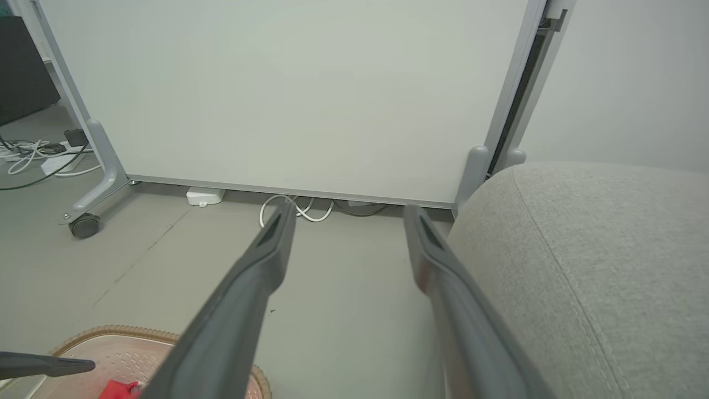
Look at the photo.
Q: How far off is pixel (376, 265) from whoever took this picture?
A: 62.7 cm
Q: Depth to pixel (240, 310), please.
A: 6.6 cm
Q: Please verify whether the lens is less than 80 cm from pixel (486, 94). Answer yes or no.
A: Yes
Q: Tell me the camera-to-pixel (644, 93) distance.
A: 48.0 cm
